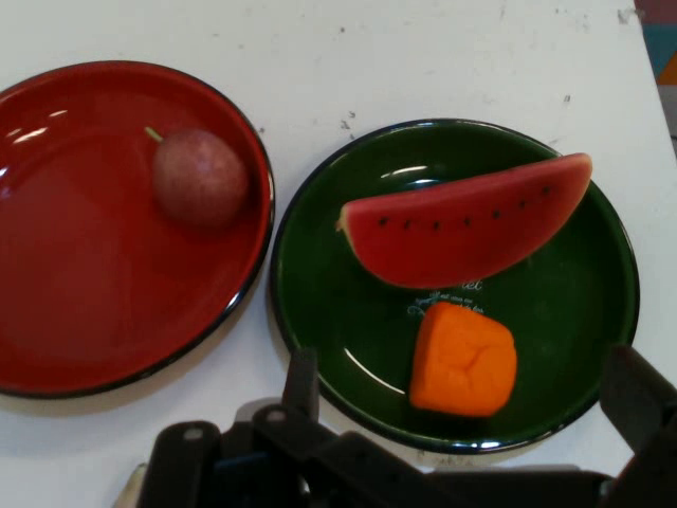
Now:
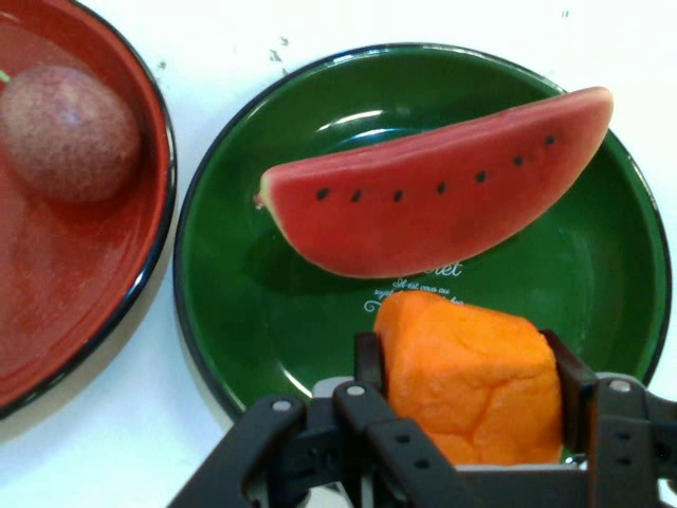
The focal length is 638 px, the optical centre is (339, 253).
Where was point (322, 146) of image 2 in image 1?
[380, 190]
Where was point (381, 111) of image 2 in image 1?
[424, 166]
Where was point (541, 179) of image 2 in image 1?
[540, 218]
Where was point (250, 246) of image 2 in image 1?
[324, 262]
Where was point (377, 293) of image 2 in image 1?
[417, 301]
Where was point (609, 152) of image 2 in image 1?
[594, 201]
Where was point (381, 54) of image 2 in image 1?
[426, 126]
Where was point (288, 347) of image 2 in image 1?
[350, 337]
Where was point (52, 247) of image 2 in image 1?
[181, 258]
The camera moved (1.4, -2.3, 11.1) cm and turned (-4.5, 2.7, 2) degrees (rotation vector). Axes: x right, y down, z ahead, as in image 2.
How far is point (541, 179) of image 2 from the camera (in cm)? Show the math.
Same point in image 1: (540, 218)
Lens distortion: small
Corrected for the turn = (540, 218) rotated by (4.5, -2.7, -2) degrees = (507, 162)
Disparity in x = 507 - 541 = -34 px
Pixels from centre = 507 - 339 = 168 px
Depth = (focal length × move right - pixels from centre × move ahead) / disparity = (638 × 1.4 - 168 × 11.1) / (-34) = (893.2 - 1864.8) / (-34) = -971.6 / (-34) = 28.6 cm
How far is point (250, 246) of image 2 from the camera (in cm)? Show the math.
Same point in image 1: (324, 262)
Lens distortion: small
Corrected for the turn = (324, 262) rotated by (4.5, -2.7, -2) degrees = (293, 213)
Disparity in x = 293 - 250 = 43 px
Pixels from centre = 293 - 339 = -46 px
Depth = (focal length × move right - pixels from centre × move ahead) / disparity = (638 × 1.4 - (-46) × 11.1) / 43 = (893.2 - (-510.6)) / 43 = 1403.8 / 43 = 32.6 cm
